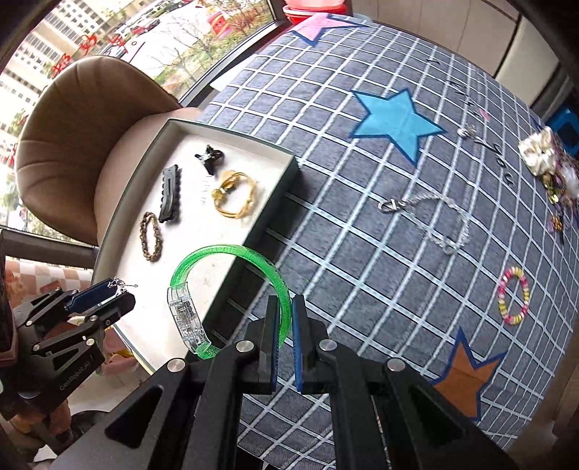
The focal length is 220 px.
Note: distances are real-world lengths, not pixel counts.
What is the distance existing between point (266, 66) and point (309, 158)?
210 mm

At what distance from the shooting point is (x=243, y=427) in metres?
0.204

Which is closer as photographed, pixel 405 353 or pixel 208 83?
pixel 405 353

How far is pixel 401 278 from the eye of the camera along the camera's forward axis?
196 mm

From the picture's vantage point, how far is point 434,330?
7.04 inches

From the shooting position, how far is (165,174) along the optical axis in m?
0.265

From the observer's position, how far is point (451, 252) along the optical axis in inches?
7.28

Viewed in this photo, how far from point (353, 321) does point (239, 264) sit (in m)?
0.125

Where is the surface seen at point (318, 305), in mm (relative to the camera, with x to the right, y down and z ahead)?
(34, 57, 210)

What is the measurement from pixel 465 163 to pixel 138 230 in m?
0.449

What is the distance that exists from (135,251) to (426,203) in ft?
1.226

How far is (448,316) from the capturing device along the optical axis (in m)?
0.177

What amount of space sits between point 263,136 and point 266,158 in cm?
3.9

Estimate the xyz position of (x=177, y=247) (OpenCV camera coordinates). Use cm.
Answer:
(-13.0, 0.1, 25.1)

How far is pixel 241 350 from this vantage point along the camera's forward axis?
0.237 ft

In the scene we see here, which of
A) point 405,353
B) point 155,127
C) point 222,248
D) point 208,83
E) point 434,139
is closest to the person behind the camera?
point 222,248

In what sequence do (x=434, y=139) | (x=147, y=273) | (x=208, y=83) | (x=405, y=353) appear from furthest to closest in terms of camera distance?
(x=208, y=83) → (x=147, y=273) → (x=434, y=139) → (x=405, y=353)

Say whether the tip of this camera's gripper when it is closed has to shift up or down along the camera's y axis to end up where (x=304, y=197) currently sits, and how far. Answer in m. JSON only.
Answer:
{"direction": "up", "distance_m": 0.089}

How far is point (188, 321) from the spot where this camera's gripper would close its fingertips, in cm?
6.9

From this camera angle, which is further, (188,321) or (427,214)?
(427,214)

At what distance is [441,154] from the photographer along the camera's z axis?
7.91 inches

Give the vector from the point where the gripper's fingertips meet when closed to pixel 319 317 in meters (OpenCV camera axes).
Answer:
(0.034, 0.033, 0.080)

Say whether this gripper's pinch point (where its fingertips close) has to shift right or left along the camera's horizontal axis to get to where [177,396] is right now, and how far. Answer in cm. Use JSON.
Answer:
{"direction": "left", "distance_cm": 3.2}

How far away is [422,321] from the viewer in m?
0.184

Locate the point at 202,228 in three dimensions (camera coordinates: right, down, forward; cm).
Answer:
(-9.4, -2.1, 24.7)

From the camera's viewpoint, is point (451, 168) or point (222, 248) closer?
point (222, 248)

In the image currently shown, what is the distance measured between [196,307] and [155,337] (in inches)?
3.46
